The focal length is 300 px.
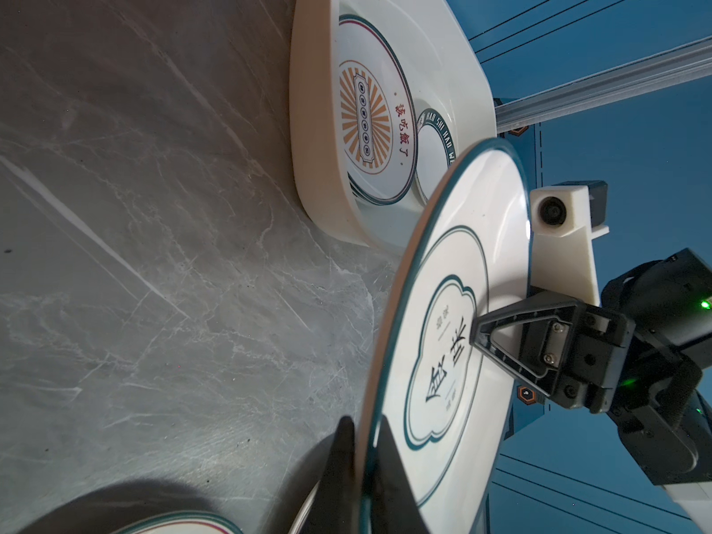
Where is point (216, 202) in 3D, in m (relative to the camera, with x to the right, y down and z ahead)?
(-0.116, -0.050, 0.250)

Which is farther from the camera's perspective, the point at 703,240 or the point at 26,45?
the point at 703,240

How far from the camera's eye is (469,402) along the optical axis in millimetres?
188

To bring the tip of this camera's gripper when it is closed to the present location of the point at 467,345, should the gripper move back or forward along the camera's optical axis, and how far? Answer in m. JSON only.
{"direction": "forward", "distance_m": 0.086}

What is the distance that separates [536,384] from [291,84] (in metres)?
0.321

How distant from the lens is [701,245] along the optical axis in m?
0.513

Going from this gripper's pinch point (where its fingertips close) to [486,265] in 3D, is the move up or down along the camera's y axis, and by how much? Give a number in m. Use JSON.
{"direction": "up", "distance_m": 0.050}

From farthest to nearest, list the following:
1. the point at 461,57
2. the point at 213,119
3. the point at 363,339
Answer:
the point at 461,57 > the point at 363,339 > the point at 213,119

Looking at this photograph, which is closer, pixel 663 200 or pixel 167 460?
pixel 167 460

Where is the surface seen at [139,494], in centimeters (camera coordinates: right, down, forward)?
(-14.7, 14.4, 20.9)

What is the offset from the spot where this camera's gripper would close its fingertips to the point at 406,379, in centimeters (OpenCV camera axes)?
(1.9, -0.6, 2.8)

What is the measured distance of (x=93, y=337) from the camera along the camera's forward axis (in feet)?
0.626

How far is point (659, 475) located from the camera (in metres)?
0.230

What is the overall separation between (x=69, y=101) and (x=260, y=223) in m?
0.141

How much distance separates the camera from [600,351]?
0.193 meters

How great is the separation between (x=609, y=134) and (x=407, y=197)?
1.530 feet

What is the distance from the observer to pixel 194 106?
0.781 ft

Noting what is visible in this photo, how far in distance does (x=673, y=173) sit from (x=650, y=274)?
482mm

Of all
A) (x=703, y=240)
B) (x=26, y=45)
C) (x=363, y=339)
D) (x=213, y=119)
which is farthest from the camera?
(x=703, y=240)

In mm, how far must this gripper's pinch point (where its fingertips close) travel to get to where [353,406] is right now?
307

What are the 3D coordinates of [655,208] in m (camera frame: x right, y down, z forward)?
(0.564, -0.104, 0.548)

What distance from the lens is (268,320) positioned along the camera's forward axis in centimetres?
28.7

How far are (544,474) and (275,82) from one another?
878 mm

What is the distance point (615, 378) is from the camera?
0.636 ft

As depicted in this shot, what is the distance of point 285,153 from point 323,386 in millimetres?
239

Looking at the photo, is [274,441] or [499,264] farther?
[274,441]

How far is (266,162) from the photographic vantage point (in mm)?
287
